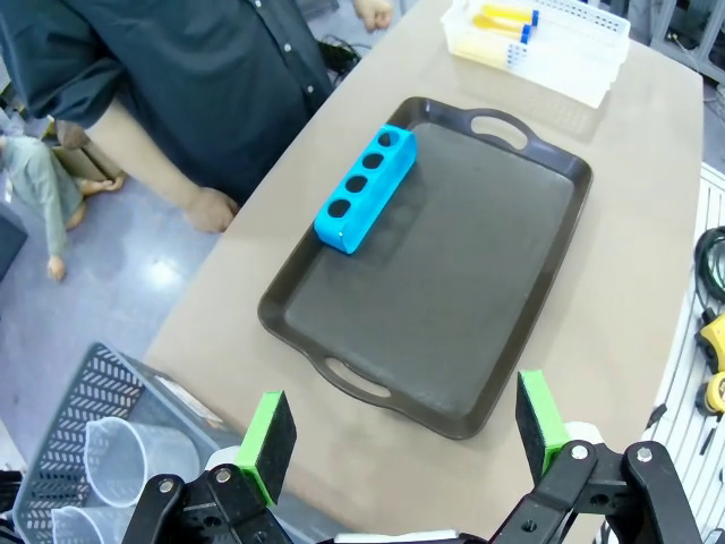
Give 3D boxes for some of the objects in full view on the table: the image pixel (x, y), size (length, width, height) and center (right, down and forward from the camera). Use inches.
- dark brown serving tray: [434, 313]; [16.8, 11.3, 0.9]; [3.8, -1.8, 19.3] in

